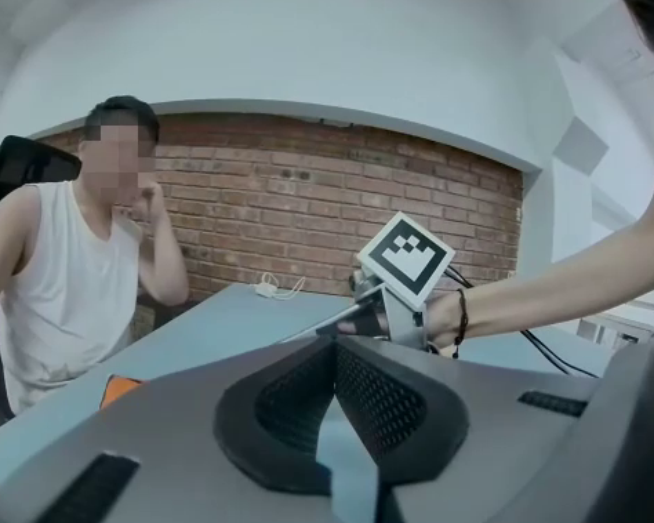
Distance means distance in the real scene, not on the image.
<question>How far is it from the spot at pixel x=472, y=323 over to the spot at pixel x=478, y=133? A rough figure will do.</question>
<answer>84 cm</answer>
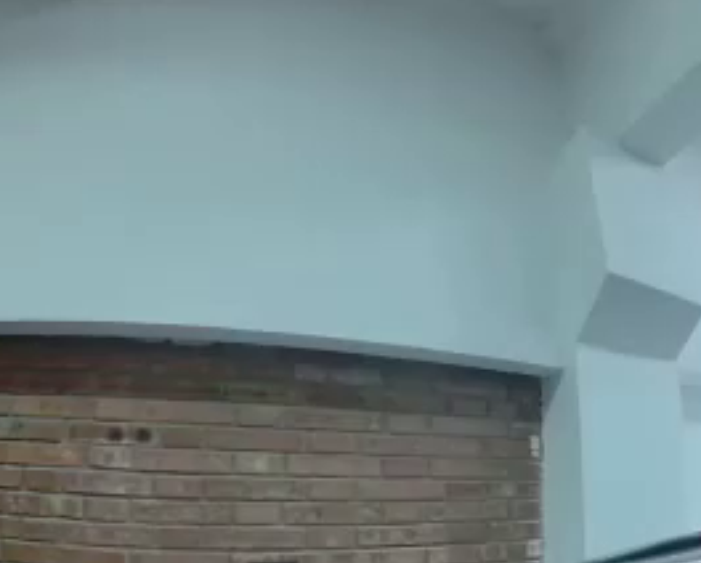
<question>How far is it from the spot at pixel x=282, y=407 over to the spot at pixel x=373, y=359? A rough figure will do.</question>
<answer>26 cm</answer>
